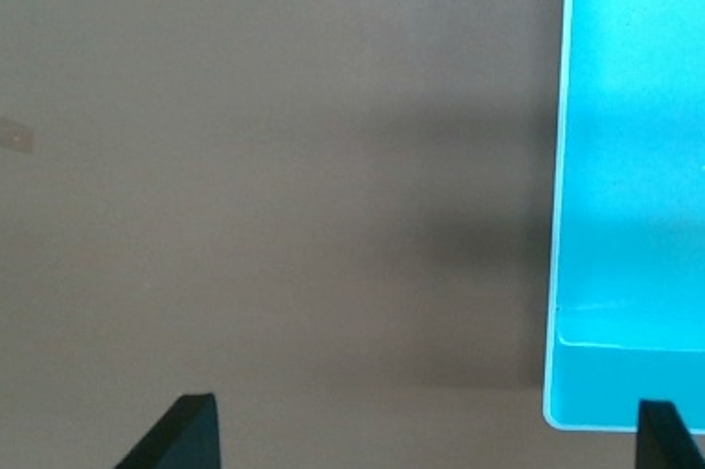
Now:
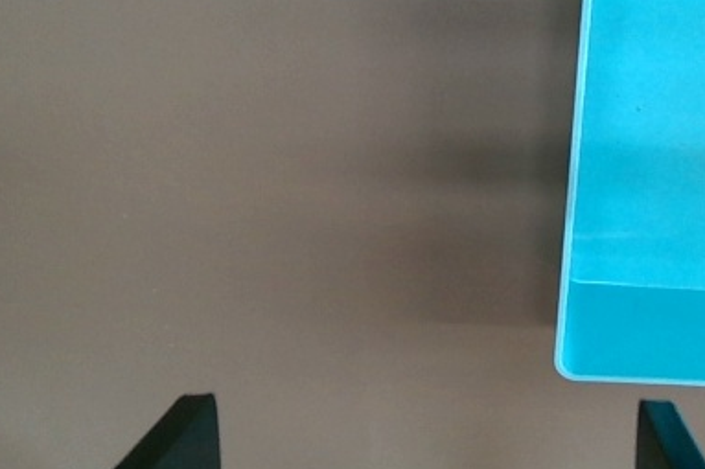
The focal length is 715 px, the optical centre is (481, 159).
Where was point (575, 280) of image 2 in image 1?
[560, 342]
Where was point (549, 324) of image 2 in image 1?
[538, 385]
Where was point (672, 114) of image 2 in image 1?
[644, 189]
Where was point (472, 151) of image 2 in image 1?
[466, 223]
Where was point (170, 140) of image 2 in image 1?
[194, 214]
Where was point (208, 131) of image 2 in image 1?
[230, 206]
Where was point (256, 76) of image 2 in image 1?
[275, 156]
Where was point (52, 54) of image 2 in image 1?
[94, 137]
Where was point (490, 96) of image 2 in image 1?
[482, 173]
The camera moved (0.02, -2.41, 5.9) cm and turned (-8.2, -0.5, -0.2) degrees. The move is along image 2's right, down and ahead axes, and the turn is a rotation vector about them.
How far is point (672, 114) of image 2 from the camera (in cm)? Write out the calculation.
In image 1: (644, 189)
Lens distortion: small
Corrected for the turn = (644, 189) rotated by (8.2, 0.5, 0.2) degrees = (651, 87)
Shift in y = 87 - 114 = -27 px
Pixels from centre = 87 - 159 = -72 px
Depth = (focal length × move down - pixels from centre × move ahead) / shift = (715 × (-2.41) - (-72) × 5.9) / (-27) = (-1723.15 - (-424.8)) / (-27) = -1298.35 / (-27) = 48.1 cm
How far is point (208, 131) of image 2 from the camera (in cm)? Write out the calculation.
In image 1: (230, 206)
Lens distortion: small
Corrected for the turn = (230, 206) rotated by (8.2, 0.5, 0.2) degrees = (237, 103)
Shift in x = 237 - 208 = 29 px
Pixels from centre = 237 - 481 = -244 px
Depth = (focal length × move right - pixels from centre × move ahead) / shift = (715 × 0.02 - (-244) × 5.9) / 29 = (14.3 - (-1439.6)) / 29 = 1453.9 / 29 = 50.1 cm
